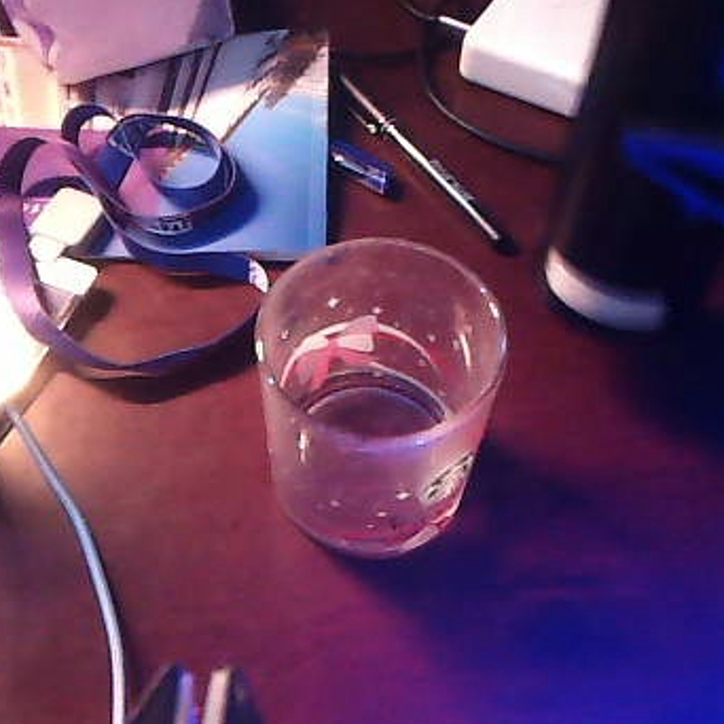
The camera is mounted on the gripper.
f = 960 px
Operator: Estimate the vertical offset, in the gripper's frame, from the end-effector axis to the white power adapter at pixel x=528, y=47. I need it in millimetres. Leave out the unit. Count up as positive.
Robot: -43
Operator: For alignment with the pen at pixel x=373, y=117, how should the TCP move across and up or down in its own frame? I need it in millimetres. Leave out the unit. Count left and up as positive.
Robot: -45, -74
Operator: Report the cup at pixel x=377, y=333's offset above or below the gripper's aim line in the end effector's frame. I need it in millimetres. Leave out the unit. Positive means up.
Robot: -103
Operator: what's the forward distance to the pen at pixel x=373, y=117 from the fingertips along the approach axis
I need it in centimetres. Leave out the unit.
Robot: 40.1
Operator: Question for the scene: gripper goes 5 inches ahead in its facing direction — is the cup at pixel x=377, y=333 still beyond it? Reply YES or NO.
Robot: YES.
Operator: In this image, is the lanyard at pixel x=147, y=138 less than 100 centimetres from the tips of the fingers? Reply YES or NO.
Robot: YES.
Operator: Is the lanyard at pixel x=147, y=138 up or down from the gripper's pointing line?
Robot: down
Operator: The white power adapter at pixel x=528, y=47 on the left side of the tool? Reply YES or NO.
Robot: NO.
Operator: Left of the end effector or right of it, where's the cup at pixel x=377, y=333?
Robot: right
